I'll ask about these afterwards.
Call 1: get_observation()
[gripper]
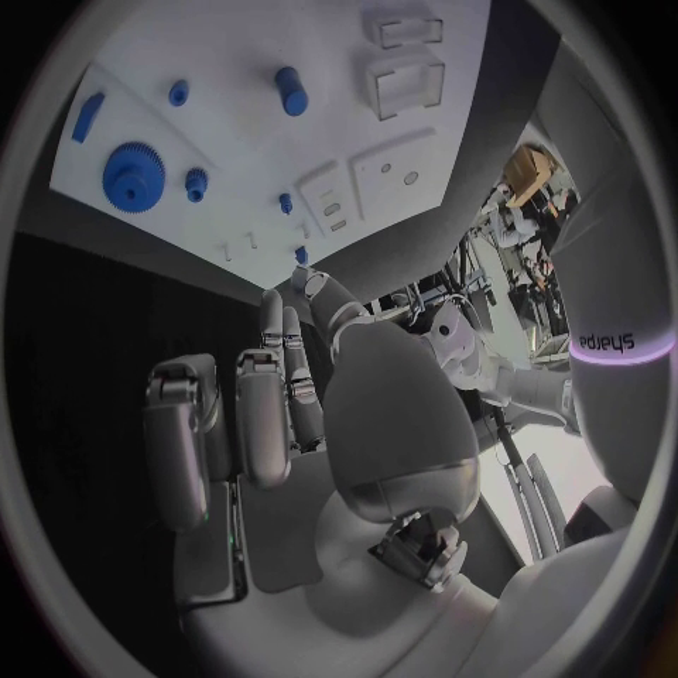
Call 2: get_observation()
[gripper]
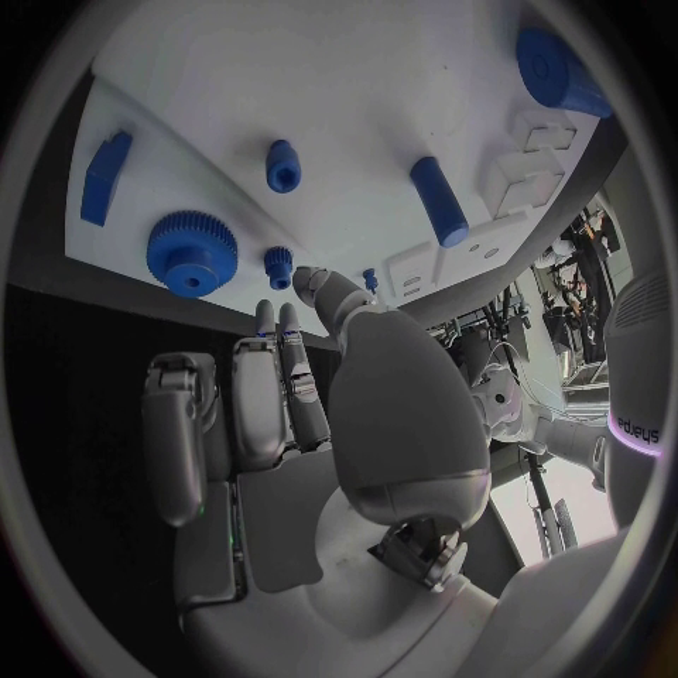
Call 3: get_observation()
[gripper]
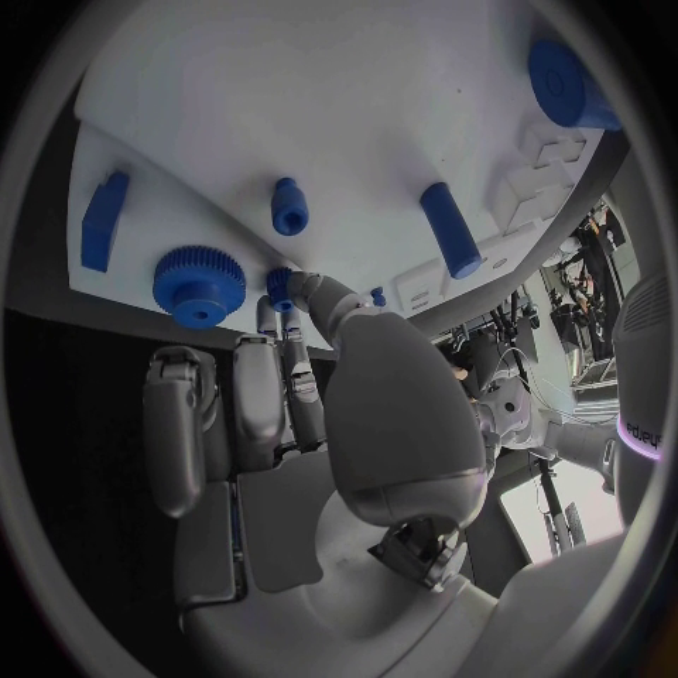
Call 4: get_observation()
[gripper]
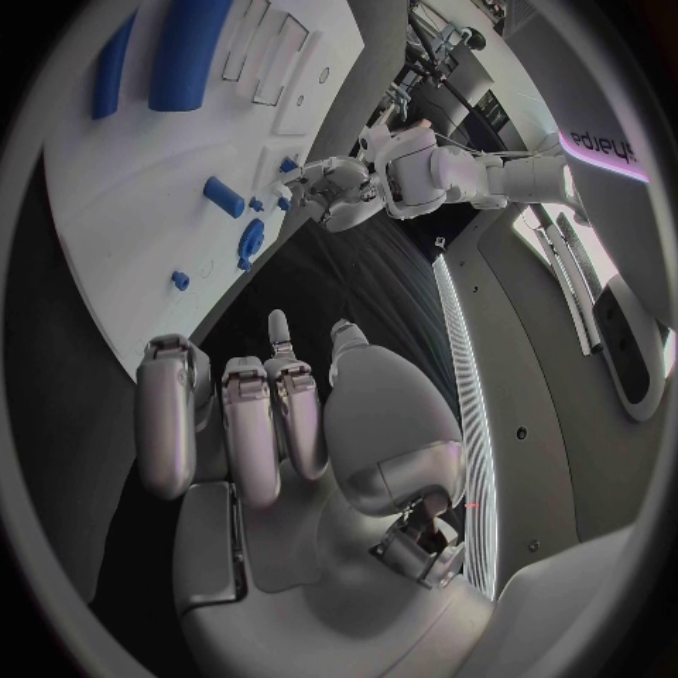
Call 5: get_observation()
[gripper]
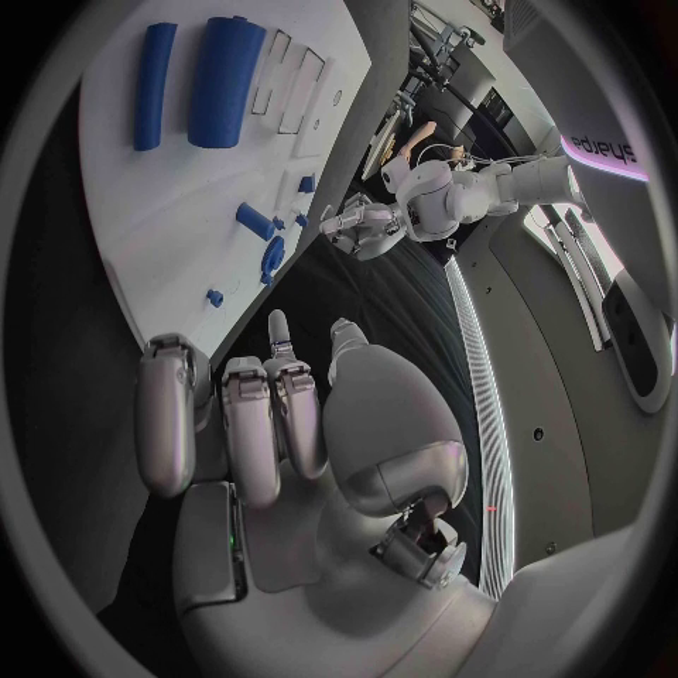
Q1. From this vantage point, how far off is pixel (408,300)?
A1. 138.9 centimetres.

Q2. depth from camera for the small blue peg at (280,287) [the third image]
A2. 12.3 centimetres.

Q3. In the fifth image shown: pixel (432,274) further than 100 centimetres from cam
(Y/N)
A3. Y.

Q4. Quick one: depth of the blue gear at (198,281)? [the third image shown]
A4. 8.9 centimetres.

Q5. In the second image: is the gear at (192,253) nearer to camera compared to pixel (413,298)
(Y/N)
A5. Y.

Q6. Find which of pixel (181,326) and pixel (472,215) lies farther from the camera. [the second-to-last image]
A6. Pixel (472,215).

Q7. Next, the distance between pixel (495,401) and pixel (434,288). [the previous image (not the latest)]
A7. 141.3 centimetres.

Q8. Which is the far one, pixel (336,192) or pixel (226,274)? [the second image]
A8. Pixel (226,274).

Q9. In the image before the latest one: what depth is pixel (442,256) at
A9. 256.3 centimetres.

